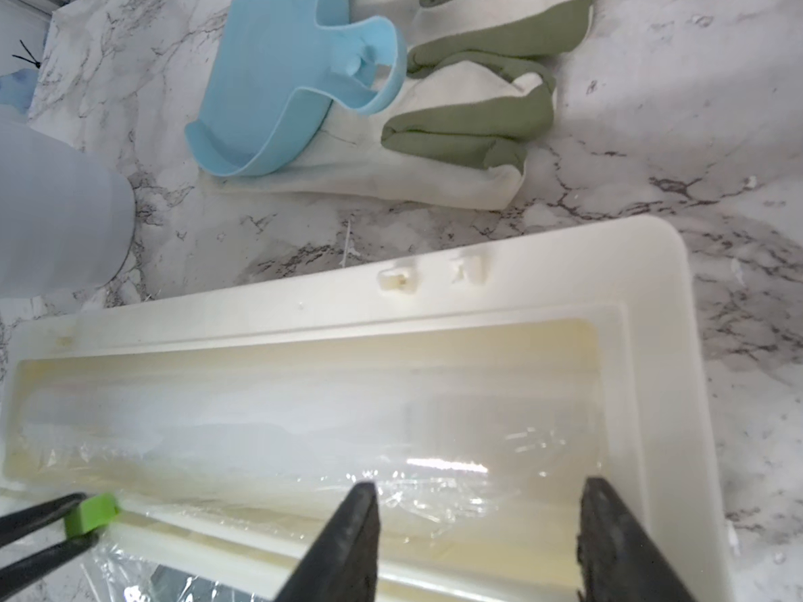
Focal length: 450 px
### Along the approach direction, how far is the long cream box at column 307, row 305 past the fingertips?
4.7 cm

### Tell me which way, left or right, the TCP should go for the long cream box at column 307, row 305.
left

